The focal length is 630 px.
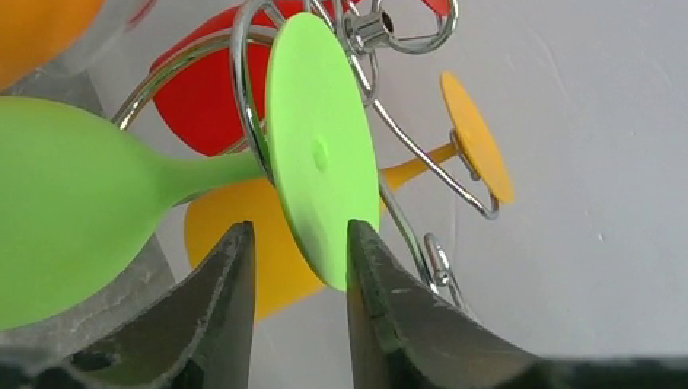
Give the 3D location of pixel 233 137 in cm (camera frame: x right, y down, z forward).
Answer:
(-6.4, -3.3, 36.2)

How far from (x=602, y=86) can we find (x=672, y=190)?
0.090m

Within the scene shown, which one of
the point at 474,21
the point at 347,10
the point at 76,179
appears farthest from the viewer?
the point at 474,21

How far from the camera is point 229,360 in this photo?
0.293 feet

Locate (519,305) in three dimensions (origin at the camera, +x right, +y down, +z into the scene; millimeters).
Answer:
(143, 90, 530)

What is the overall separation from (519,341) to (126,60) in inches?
17.60

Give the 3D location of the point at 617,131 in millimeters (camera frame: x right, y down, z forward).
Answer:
(200, -47, 470)

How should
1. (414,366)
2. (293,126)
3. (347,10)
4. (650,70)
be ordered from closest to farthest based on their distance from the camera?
(414,366), (293,126), (347,10), (650,70)

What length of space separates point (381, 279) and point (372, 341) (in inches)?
0.76

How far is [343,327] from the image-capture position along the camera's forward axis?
0.593 metres

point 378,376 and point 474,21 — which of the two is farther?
point 474,21

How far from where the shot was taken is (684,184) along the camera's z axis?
0.463 metres

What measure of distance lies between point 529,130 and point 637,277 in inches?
5.40

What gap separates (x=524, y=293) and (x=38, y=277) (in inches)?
16.58

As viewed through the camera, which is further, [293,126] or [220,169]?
[220,169]

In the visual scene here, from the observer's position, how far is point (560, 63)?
18.61 inches

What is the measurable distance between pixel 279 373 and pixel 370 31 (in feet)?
1.507

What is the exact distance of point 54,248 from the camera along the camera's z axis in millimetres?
177

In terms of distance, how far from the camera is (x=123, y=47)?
60.6 cm

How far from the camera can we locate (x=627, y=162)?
0.473m

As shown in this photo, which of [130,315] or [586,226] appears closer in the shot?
[586,226]

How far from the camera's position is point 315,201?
14.9 centimetres

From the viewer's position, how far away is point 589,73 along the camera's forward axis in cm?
46.8
